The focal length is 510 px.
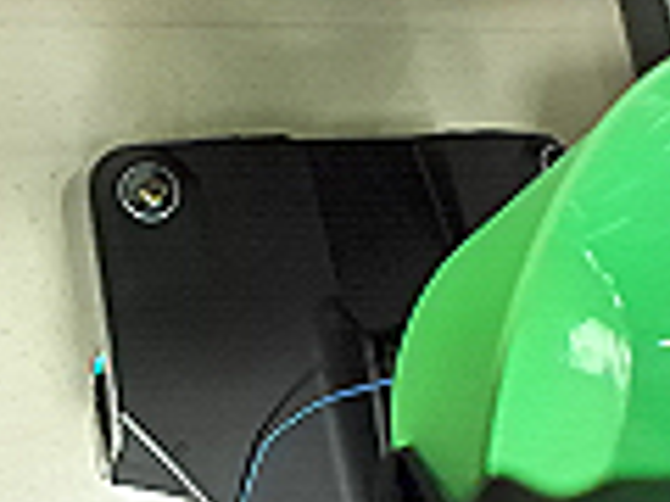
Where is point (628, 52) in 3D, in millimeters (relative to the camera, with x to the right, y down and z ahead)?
(753, -510, 1302)

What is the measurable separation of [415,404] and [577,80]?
1280 millimetres

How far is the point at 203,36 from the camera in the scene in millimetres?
832

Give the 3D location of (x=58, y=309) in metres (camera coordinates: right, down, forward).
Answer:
(-0.380, 0.081, 0.696)

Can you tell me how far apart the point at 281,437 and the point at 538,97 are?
39.68 inches

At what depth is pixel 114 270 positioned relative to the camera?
0.454m

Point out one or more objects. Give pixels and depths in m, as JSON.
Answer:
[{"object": "lime green bowl", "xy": [650, 281], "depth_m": 0.187}]

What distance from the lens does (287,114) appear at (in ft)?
2.876

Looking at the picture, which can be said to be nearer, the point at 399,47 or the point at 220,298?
the point at 220,298

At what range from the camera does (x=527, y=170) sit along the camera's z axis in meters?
0.685

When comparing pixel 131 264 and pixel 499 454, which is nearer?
pixel 499 454

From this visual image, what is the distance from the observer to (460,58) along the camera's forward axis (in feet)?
3.495

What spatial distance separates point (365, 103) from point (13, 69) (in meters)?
0.562

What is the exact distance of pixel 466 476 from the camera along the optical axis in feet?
0.430

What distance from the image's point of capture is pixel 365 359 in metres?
0.468

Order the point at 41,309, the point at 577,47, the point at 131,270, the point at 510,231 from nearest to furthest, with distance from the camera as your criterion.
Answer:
the point at 510,231 → the point at 131,270 → the point at 41,309 → the point at 577,47

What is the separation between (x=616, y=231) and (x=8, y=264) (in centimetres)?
73.9

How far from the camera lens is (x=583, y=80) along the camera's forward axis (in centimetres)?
123.1
